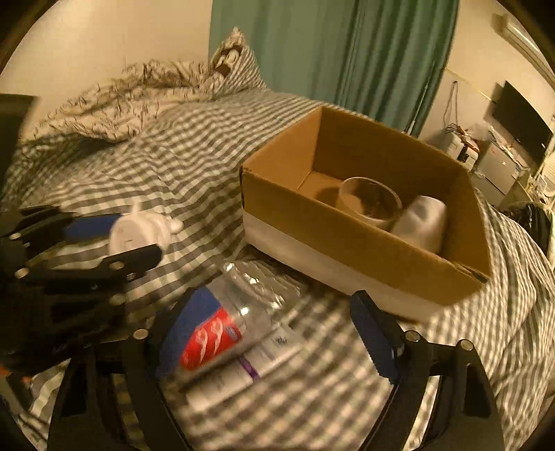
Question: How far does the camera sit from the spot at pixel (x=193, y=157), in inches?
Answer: 12.2 in

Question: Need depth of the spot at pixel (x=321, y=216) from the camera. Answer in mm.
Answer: 137 mm

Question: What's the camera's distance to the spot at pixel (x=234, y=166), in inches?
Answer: 12.3 in

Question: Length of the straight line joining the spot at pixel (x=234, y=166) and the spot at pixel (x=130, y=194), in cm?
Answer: 16.4 cm

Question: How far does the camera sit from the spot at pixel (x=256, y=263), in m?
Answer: 0.204 m

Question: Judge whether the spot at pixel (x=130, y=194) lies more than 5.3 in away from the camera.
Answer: yes

